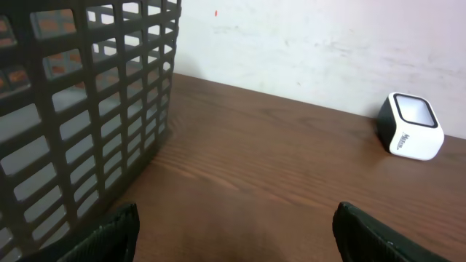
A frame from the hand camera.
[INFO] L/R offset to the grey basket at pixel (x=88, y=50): 9.8 centimetres left
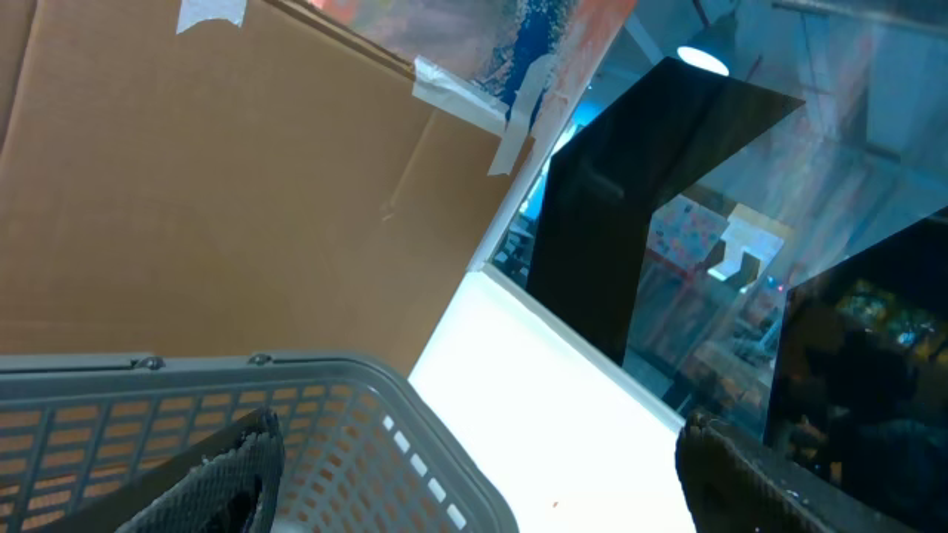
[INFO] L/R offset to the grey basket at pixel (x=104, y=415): 31.1 centimetres left
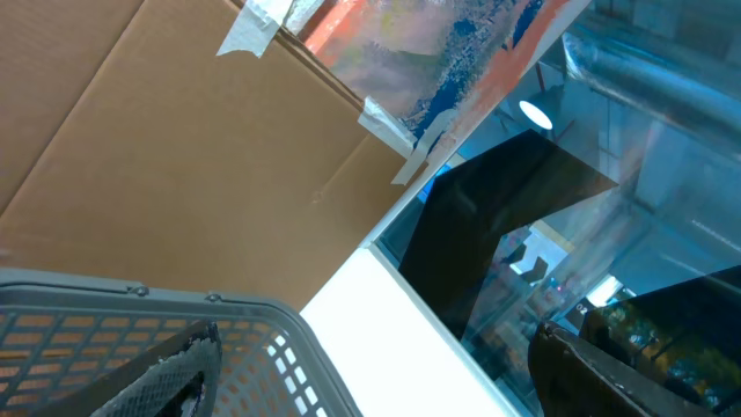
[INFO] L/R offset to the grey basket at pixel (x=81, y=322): 30.6 centimetres left
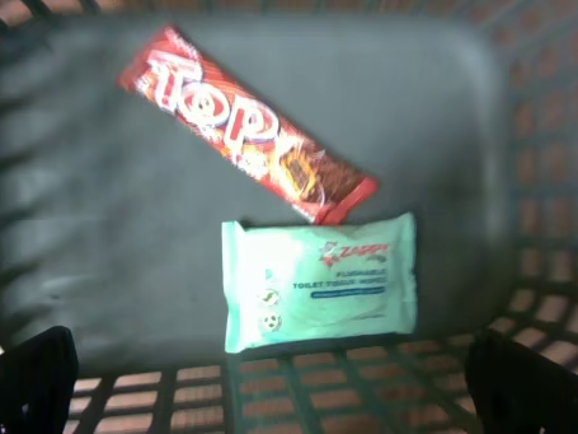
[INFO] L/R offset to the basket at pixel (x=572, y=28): 17.9 centimetres right
